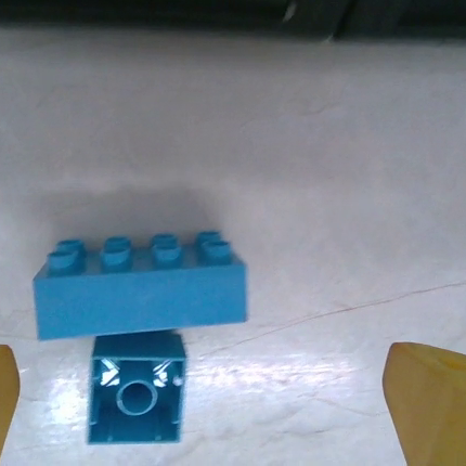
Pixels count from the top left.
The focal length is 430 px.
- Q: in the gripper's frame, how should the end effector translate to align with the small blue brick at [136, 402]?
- 2.1 cm to the left and 5.0 cm down
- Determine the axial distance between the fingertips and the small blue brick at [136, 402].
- around 3.2 cm
